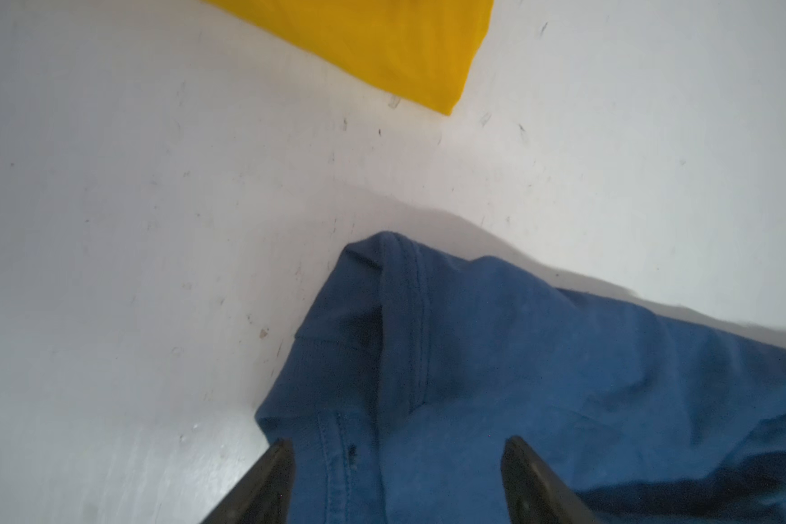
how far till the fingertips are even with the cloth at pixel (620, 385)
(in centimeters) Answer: 4.5 cm
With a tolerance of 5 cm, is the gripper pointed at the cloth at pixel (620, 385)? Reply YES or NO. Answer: NO
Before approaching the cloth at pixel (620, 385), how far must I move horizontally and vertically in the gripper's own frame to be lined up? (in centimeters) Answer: right by 12.0 cm, down by 2.7 cm
